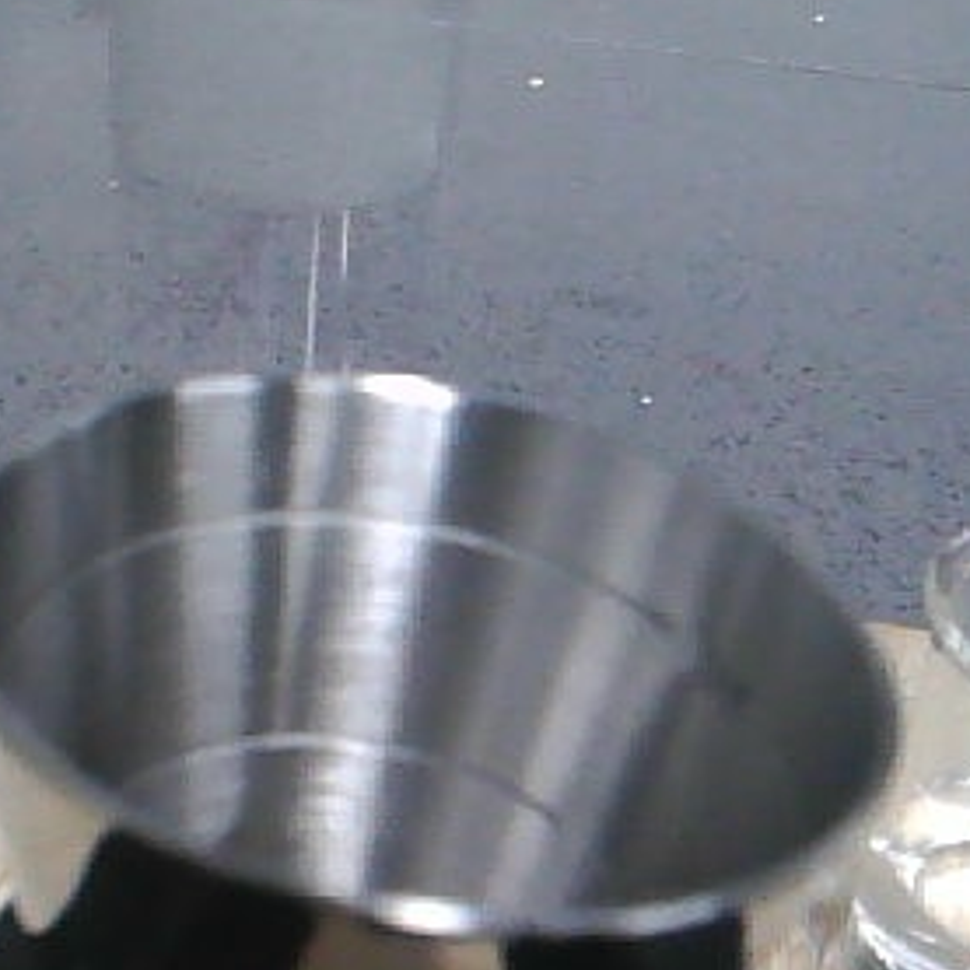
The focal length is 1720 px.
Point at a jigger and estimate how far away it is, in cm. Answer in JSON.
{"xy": [390, 698], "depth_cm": 12.1}
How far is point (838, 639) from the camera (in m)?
0.095
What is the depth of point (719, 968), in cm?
8.3
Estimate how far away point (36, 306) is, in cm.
43.5
